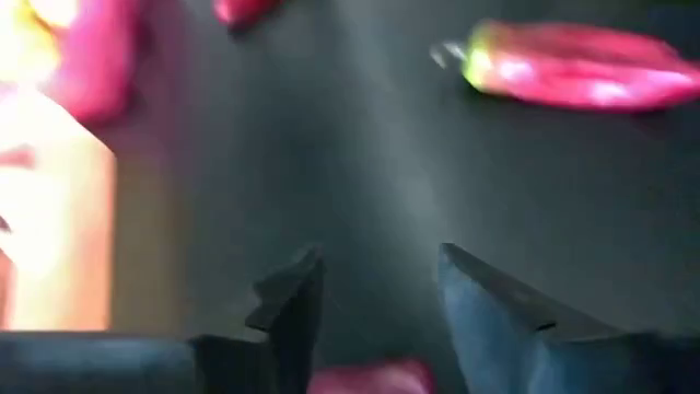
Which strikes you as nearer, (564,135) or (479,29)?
(564,135)

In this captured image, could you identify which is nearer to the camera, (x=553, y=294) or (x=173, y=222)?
(x=553, y=294)

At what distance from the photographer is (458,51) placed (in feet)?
0.851

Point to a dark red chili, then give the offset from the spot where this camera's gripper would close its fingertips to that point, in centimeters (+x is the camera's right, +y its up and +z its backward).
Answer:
[569, 68], offset (11.5, 9.5, -9.2)

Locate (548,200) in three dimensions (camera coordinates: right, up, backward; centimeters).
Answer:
(11.4, -0.1, -20.4)

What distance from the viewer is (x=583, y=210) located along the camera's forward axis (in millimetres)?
197

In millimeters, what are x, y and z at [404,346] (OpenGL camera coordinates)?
(29, -82, -197)

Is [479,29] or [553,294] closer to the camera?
[553,294]

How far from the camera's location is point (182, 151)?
0.978ft

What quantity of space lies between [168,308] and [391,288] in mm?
156

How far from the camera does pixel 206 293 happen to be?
0.793 feet

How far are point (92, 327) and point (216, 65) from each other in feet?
0.773

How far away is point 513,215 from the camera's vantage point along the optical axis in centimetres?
20.7

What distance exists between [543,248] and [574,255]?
1.6 centimetres

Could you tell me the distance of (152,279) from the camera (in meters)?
0.257

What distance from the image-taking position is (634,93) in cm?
19.6

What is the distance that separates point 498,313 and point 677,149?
0.205 m

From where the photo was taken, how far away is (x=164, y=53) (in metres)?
0.355
